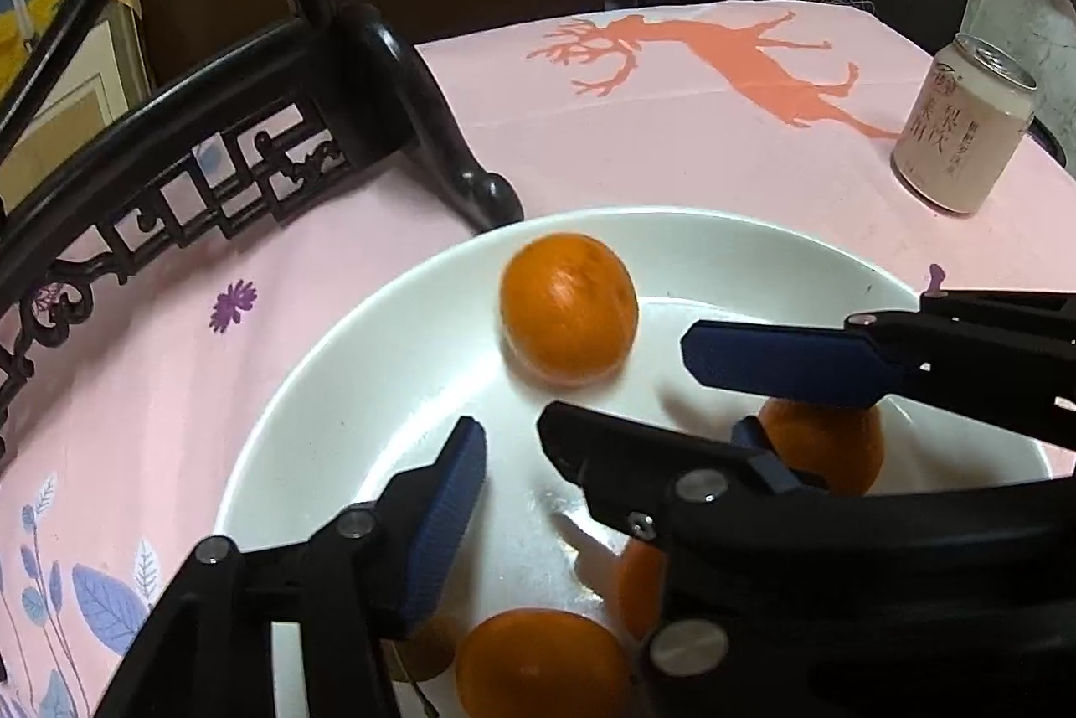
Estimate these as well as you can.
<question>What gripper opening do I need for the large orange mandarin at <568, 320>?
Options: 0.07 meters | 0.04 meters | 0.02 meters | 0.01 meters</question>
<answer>0.04 meters</answer>
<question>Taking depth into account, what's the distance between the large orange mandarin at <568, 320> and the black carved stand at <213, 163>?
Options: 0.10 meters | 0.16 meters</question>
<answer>0.16 meters</answer>
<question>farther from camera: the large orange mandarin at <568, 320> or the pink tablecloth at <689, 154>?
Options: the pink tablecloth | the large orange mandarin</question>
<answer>the pink tablecloth</answer>
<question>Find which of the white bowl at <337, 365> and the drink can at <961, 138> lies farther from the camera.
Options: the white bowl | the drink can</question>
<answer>the drink can</answer>
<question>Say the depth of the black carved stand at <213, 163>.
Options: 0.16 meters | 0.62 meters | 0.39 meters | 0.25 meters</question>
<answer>0.16 meters</answer>
